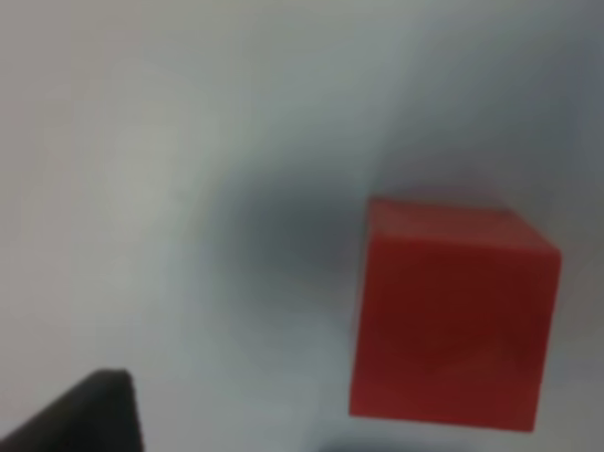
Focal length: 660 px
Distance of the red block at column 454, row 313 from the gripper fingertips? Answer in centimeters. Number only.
2.2

